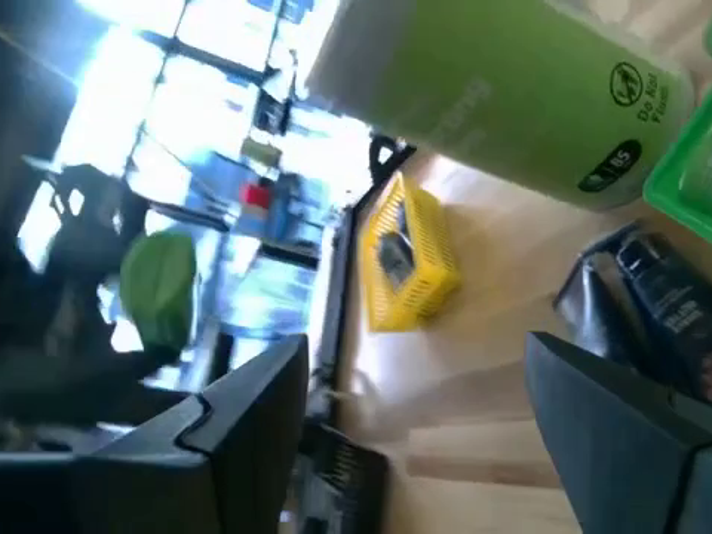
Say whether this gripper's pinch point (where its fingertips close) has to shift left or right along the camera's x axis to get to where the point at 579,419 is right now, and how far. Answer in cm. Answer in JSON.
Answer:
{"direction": "right", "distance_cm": 2.2}

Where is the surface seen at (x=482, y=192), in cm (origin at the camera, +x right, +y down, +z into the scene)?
(12.8, -7.5, 47.6)

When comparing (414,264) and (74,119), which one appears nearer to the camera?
(414,264)

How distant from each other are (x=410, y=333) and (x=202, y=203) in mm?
3671

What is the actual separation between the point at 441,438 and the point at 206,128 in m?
4.131

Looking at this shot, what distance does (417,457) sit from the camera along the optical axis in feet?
1.507

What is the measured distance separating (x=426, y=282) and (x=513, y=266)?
86 millimetres

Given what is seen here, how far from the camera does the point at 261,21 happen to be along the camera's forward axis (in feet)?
14.763

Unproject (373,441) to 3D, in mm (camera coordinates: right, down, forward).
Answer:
(21, 203, 555)

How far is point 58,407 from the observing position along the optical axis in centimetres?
23.9

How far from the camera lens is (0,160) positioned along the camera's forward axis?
132.23 inches

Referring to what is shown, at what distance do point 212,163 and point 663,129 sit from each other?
401.4 cm

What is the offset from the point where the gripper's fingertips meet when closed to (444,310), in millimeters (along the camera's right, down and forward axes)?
(74, 26, 375)

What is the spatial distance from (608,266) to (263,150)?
2.470 metres

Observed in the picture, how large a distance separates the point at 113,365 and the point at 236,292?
3.719 meters

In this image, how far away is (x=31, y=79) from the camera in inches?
140.15

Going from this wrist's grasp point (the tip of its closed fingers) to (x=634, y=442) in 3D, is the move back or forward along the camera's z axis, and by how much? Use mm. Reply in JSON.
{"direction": "back", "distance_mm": 43}

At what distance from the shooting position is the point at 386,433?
1.739 ft

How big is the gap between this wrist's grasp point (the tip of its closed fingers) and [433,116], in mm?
171

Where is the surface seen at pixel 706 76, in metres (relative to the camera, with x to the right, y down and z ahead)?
(0.208, -0.113, 0.270)

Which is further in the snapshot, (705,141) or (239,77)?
(239,77)

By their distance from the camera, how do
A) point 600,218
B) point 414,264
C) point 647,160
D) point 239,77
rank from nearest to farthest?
point 647,160
point 600,218
point 414,264
point 239,77

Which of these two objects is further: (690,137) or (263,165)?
(263,165)

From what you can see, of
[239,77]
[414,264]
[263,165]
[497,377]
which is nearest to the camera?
[497,377]

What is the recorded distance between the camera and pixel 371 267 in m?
0.569

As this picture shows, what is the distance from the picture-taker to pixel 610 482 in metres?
0.072

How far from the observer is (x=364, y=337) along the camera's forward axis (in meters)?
0.663
